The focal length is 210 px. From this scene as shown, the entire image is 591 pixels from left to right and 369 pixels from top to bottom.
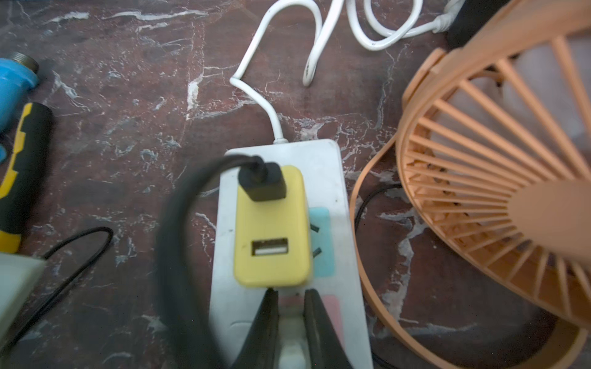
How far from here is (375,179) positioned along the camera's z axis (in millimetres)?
159

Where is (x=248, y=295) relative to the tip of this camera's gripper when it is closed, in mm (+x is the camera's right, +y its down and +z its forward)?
(-22, 3, 10)

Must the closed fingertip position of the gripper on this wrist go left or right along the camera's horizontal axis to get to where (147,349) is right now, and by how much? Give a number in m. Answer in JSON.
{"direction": "left", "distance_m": 0.088}

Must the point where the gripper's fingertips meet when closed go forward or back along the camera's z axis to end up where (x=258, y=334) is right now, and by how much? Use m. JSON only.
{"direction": "back", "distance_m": 0.028}

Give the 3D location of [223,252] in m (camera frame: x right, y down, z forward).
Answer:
(-0.037, 0.036, 0.114)

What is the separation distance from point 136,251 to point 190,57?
0.605 feet

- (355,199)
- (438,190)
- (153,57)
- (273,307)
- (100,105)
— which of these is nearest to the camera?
(273,307)

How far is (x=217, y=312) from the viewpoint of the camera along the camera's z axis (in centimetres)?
10.5

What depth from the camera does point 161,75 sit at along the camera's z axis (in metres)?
0.212

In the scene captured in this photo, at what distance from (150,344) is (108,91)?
0.218 metres

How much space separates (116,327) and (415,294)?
0.190m

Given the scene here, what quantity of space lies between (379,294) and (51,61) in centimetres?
38.5

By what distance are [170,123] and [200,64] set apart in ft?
0.230

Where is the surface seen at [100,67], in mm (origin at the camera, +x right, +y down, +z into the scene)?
(-204, -115, 221)

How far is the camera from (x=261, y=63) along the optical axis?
8.28 inches

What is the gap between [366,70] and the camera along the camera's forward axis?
0.200 meters

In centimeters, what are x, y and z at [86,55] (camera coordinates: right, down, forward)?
(-22.7, -13.2, 22.9)

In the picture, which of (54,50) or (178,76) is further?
(54,50)

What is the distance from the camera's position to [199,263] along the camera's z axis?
0.143 meters

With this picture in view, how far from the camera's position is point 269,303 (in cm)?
8.2

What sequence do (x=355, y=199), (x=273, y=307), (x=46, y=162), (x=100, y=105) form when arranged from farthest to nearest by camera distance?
(x=100, y=105) → (x=46, y=162) → (x=355, y=199) → (x=273, y=307)

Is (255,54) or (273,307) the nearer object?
(273,307)

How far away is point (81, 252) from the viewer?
15.0cm

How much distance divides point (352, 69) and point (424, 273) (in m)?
0.174

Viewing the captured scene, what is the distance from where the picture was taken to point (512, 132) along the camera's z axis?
0.072 meters

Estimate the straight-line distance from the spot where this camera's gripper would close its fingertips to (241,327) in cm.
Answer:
2.9

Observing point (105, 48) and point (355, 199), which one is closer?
point (355, 199)
